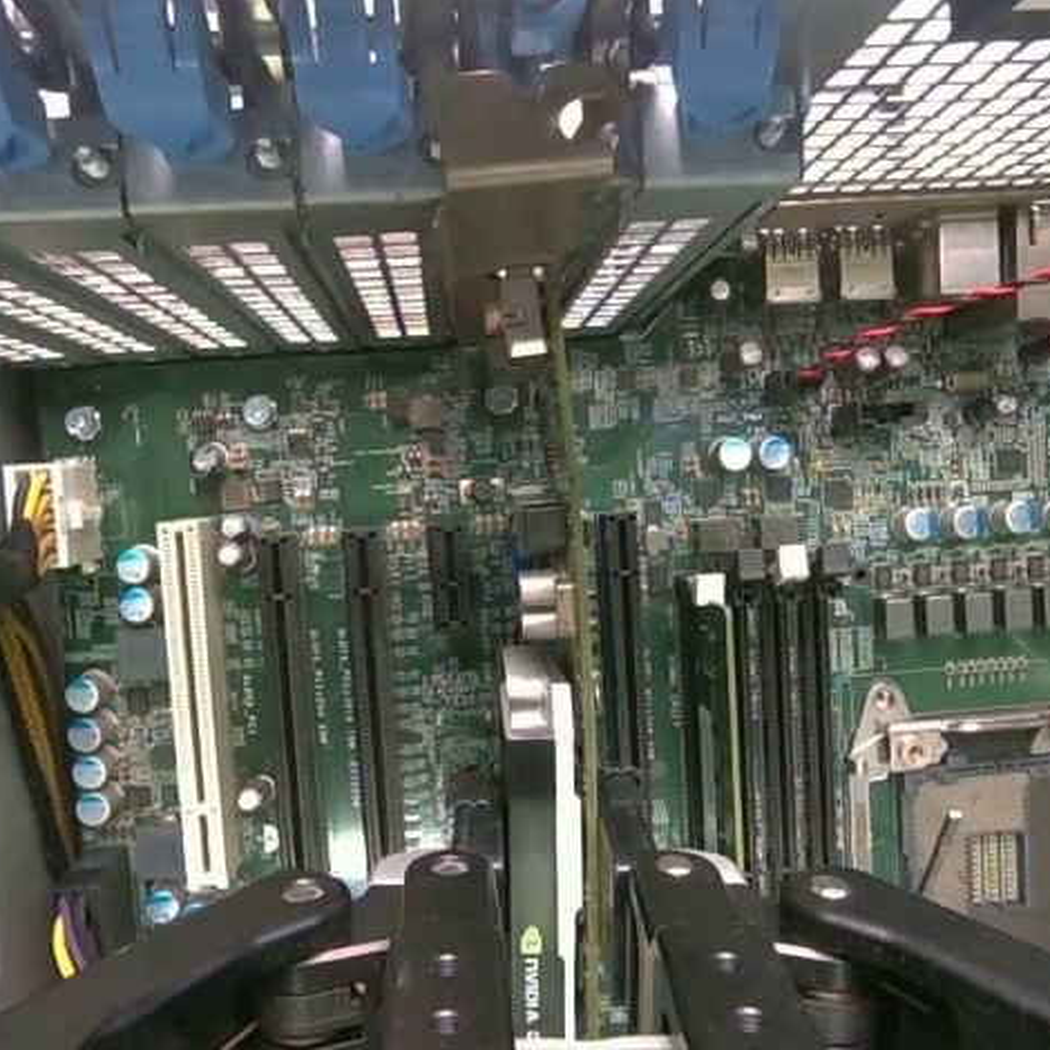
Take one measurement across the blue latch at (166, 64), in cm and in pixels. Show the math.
Physical size ~ 1.2 cm
Edge pixels: (100, 80), (213, 54)
Size in pixels = sqrt((213 - 100)**2 + (80 - 54)**2) = 116 px
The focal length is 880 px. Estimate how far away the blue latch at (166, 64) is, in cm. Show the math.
Distance from the camera = focal length * physical size / size in pixels = 880 * 1.2 / 116 = 9.1 cm
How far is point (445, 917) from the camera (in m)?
0.094
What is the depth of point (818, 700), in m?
0.220
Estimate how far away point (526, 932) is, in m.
0.135
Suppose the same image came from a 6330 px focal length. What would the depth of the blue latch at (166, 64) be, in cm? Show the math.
Distance from the camera = focal length * physical size / size in pixels = 6330 * 1.2 / 116 = 65.5 cm
